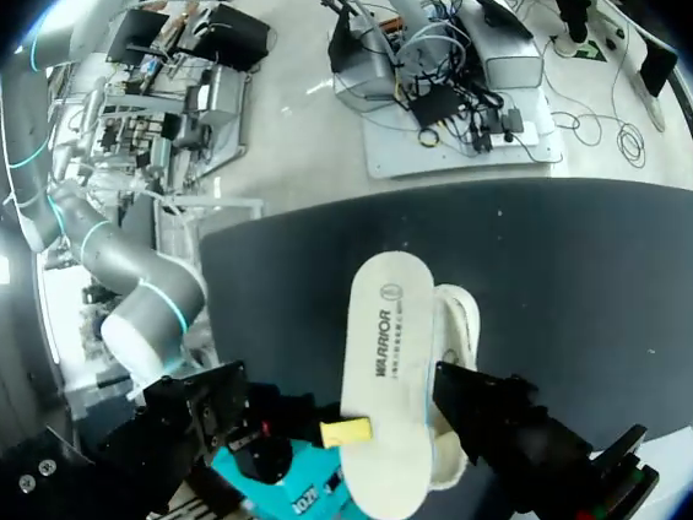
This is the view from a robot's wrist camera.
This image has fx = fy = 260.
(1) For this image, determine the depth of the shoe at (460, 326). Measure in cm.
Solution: 24.6 centimeters.
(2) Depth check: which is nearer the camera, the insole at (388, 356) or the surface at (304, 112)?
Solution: The insole at (388, 356).
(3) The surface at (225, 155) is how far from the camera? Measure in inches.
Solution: 64.2 inches.
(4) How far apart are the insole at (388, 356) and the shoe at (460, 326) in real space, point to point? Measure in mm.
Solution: 109 millimeters.
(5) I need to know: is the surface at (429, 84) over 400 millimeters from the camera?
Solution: Yes.
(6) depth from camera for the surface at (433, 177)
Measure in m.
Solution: 0.969 meters.
